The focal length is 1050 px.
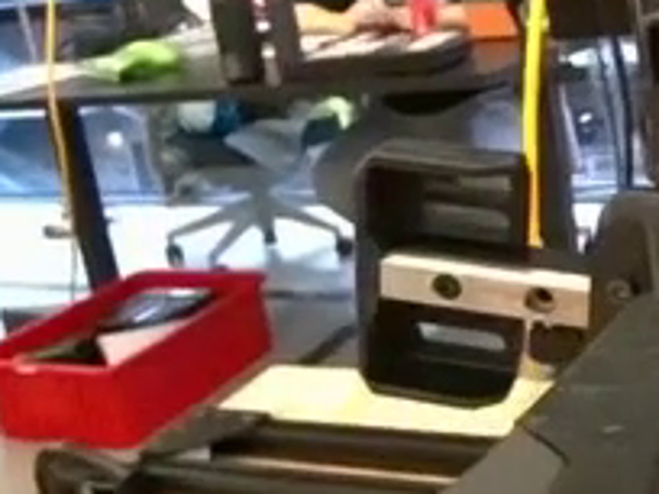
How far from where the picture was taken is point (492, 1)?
7.239 ft

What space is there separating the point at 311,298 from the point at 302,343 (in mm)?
301

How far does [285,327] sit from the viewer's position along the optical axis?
9.481 ft

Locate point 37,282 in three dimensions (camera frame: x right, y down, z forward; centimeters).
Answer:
(-89.1, 10.3, 368.7)

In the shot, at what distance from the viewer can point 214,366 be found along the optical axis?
8.628 feet

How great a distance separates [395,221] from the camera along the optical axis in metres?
0.23

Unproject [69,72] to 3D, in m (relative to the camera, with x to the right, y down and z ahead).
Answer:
(-0.562, -0.399, 2.549)

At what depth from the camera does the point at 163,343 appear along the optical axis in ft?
8.24

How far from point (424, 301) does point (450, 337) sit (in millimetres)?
14

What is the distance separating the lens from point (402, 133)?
263.2 cm

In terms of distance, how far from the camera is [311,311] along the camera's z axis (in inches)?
116.32

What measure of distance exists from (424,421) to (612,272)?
556 mm

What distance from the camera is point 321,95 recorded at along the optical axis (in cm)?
205.0

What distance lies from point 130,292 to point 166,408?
457mm

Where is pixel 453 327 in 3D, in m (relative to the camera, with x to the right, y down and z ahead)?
(0.028, 0.018, 0.232)

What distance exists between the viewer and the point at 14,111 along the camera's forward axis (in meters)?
2.65

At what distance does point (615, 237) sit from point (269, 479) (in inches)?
20.56

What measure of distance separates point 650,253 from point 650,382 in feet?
0.35
